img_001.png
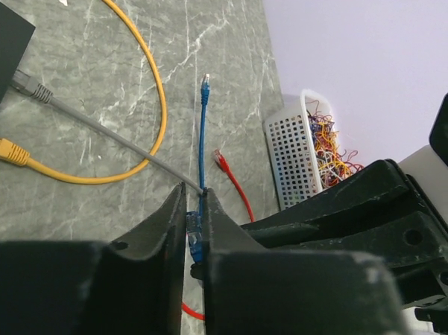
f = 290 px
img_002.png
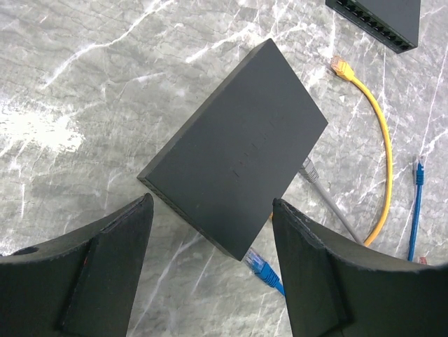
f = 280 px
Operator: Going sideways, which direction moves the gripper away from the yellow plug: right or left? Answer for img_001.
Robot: right
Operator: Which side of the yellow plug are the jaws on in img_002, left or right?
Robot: left
